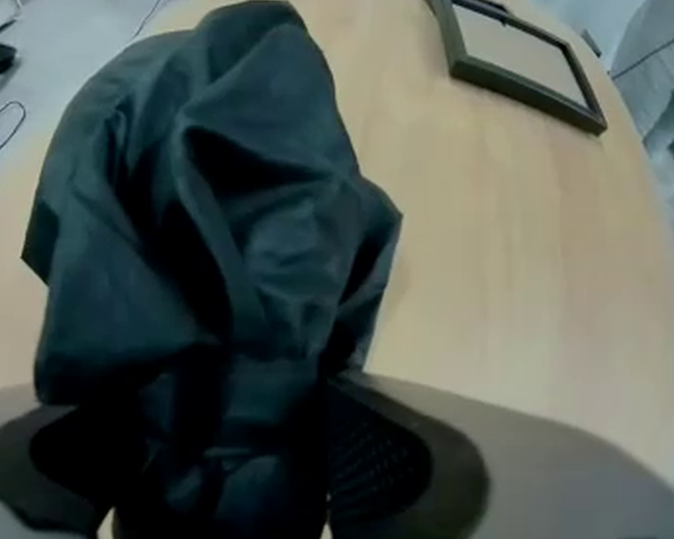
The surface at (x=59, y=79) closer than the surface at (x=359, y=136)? no
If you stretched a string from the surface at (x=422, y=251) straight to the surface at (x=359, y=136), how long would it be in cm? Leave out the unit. 7.2
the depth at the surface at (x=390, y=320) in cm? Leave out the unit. 13.0
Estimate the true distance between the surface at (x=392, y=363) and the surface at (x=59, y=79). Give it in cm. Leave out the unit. 133.9
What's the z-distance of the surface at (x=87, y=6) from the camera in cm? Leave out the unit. 81.1
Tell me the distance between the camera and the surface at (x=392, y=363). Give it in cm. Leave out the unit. 12.4
